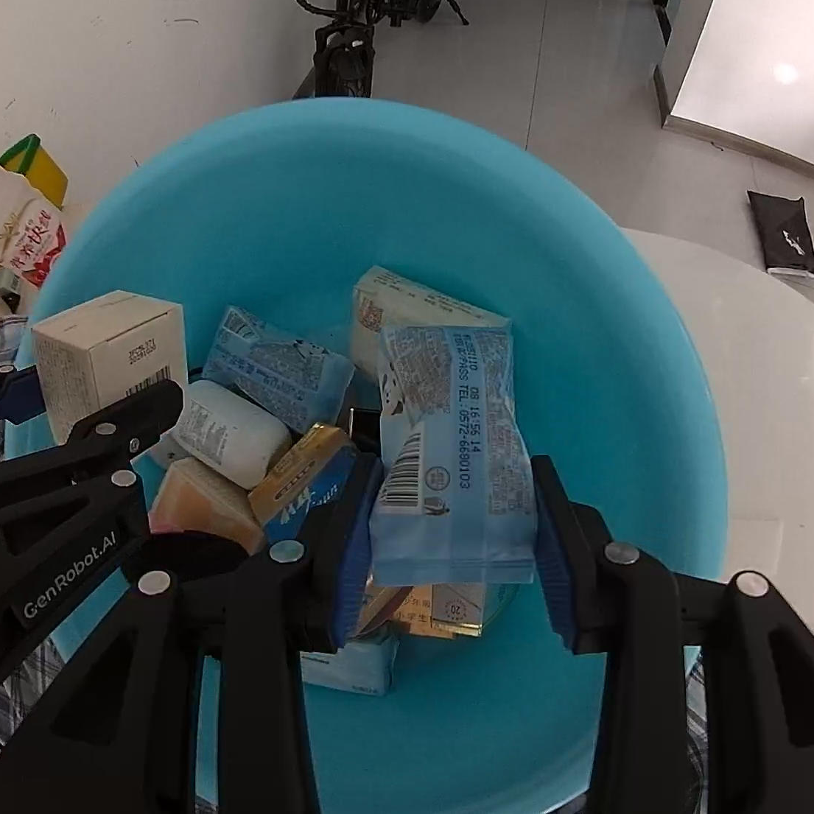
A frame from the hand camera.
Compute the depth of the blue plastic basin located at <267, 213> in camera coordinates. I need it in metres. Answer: 0.176 metres.
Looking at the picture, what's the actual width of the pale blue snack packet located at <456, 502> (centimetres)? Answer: Something like 3.7 centimetres.
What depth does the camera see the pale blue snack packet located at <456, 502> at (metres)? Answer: It's about 0.099 metres away.
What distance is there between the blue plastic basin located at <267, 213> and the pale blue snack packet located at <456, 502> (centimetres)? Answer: The distance is about 14.4 centimetres.
